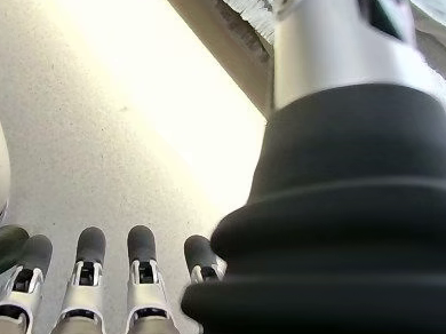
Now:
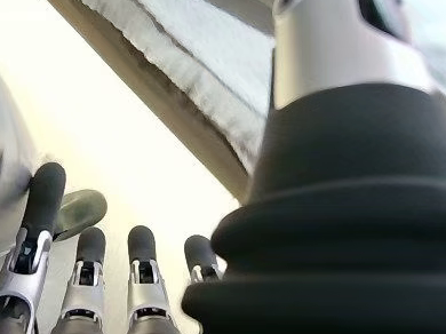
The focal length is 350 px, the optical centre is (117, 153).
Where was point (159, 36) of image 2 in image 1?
[255, 0]
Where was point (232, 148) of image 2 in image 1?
hidden
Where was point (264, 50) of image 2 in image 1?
hidden
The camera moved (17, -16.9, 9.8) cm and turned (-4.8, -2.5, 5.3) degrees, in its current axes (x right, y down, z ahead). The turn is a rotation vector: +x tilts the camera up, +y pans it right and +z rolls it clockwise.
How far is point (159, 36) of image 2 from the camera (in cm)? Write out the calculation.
In image 1: (255, 0)
Lens distortion: small
Without the rotation = (255, 0) rotated by (4.8, 2.5, -5.3) degrees = (262, -53)
Disparity in x = 262 − 159 = 103 px
Pixels from centre = 262 − 117 = 145 px
Depth = (focal length × move right − pixels from centre × move ahead) ÷ disparity = (350 × 17 − 145 × 9.8) ÷ 103 = (5950 − 1421) ÷ 103 = 4529 ÷ 103 = 44.0 cm
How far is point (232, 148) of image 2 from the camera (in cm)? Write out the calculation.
In image 1: hidden, so can't triangulate
Estimated depth ≈ 46.7 cm
